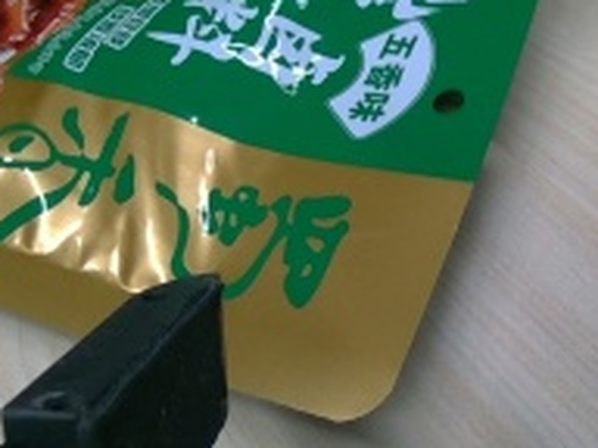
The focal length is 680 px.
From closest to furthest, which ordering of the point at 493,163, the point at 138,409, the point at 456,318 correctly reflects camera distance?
the point at 138,409 < the point at 456,318 < the point at 493,163

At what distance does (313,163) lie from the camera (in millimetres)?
169

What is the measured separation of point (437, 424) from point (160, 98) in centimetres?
10.9

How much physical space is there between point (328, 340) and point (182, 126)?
7.0cm

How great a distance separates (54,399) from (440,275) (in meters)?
0.101

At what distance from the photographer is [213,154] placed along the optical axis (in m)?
0.174

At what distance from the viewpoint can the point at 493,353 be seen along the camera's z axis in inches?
5.48

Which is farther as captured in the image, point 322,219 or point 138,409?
point 322,219

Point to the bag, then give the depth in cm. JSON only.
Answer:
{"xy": [272, 122], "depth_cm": 17.7}

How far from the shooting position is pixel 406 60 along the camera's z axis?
0.180 m

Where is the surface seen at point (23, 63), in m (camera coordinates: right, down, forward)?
(-0.072, -0.042, 0.198)

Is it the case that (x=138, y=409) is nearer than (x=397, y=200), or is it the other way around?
(x=138, y=409)

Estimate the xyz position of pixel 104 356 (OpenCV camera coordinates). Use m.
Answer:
(-0.020, 0.014, 0.075)

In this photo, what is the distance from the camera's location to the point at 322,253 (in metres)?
0.156

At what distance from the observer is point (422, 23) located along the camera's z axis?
186 millimetres

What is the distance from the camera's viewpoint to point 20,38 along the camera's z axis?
7.99 inches

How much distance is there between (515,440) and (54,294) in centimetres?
10.7

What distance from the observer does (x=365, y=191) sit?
6.36 inches
